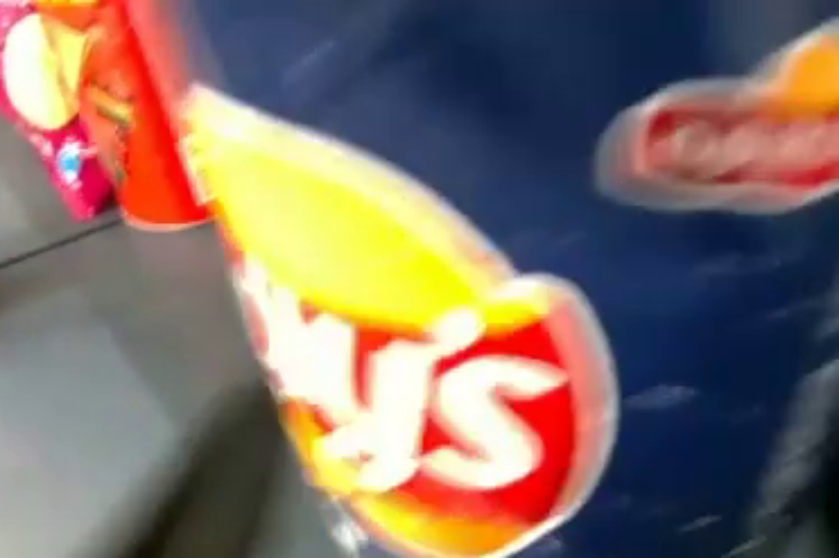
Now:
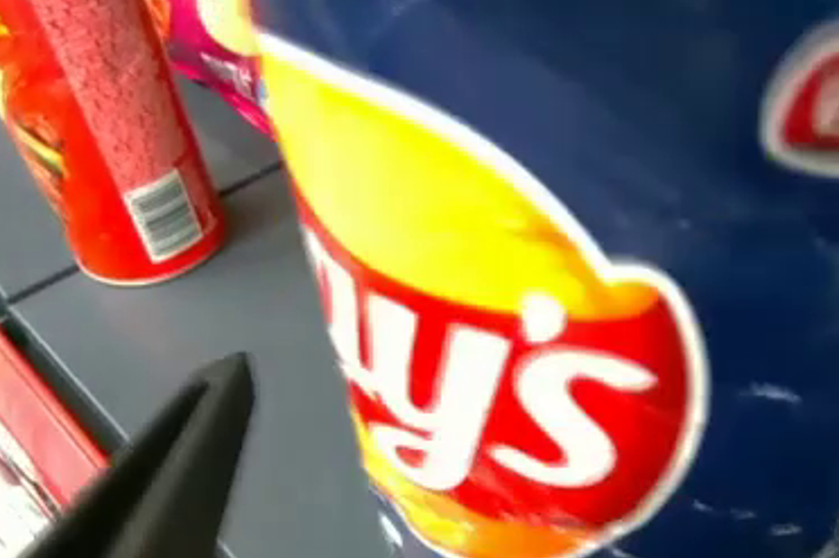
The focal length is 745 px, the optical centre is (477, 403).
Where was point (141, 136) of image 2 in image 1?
out of view
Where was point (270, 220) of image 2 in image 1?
[23, 299]
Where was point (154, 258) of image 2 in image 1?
out of view
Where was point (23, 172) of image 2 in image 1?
out of view
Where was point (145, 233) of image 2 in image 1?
out of view
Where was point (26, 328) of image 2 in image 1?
out of view
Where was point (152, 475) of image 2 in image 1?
on the gripper
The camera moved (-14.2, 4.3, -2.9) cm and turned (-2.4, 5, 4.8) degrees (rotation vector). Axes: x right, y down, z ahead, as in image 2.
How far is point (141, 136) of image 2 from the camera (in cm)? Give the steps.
In image 1: out of view, so can't triangulate
Depth ≈ 27.2 cm
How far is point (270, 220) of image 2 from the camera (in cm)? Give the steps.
In image 1: (23, 299)
Lens distortion: small
Without the rotation = (23, 299) rotated by (2.4, -5, -4.8) degrees = (-84, 304)
Shift in x = -84 - 270 = -354 px
Pixels from centre = -84 - 477 = -561 px
Depth = (focal length * move right - pixels from centre * move ahead) / shift = (745 * (-14.2) - (-561) * (-2.9)) / (-354) = (-10579 - 1626.9) / (-354) = -12205.9 / (-354) = 34.5 cm
